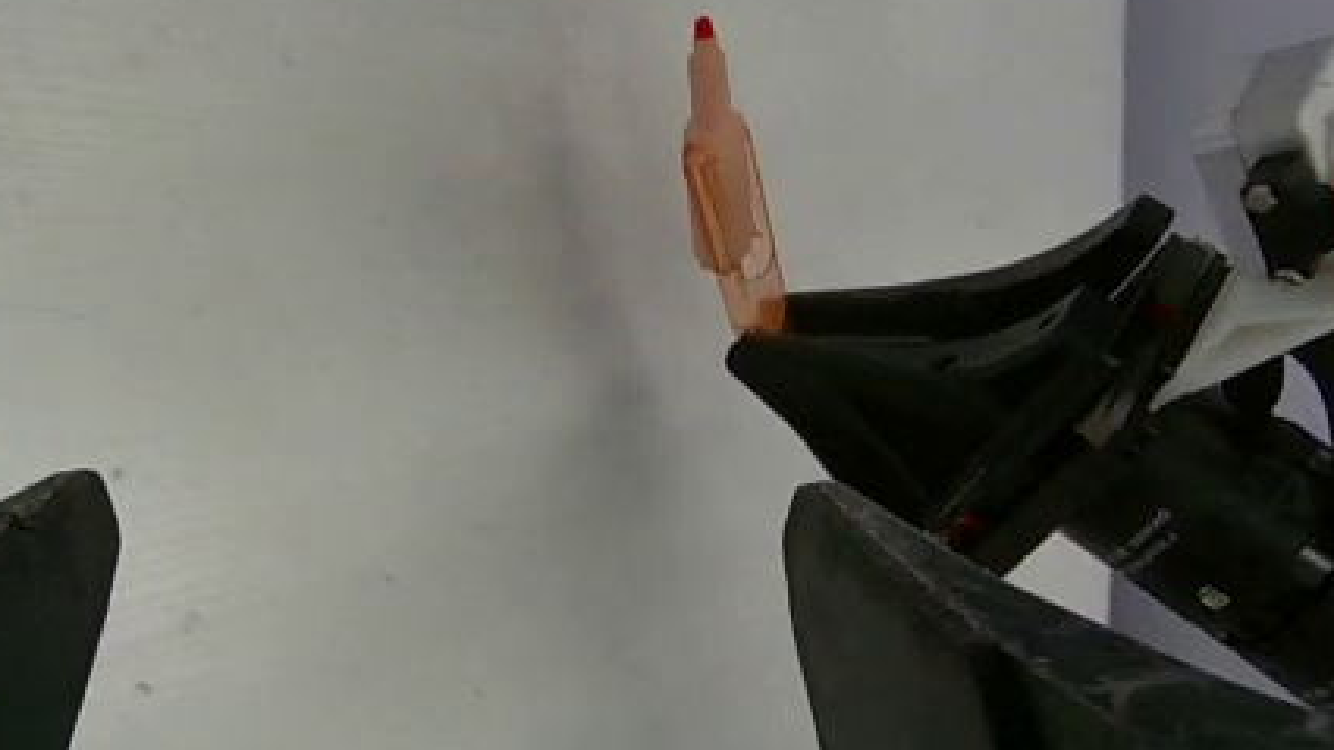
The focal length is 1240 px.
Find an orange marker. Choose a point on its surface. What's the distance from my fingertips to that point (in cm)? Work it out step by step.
Where the fingertips would meet: at (443, 505), depth ≈ 14.9 cm
Orange marker: at (732, 214), depth ≈ 36.4 cm
Forward = object depth - fingertip depth = 36.4 - 14.9 = 21.5 cm
Right of the fingertips ≈ 7.7 cm
Down from the fingertips ≈ -6.1 cm
Total distance = sqrt(forward^2 + right^2 + down^2) = sqrt(21.5^2 + 7.7^2 + (-6.1)^2) = 23.6 cm
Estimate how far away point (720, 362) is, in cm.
47.1
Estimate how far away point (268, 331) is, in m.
0.328
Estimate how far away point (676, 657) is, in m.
0.464
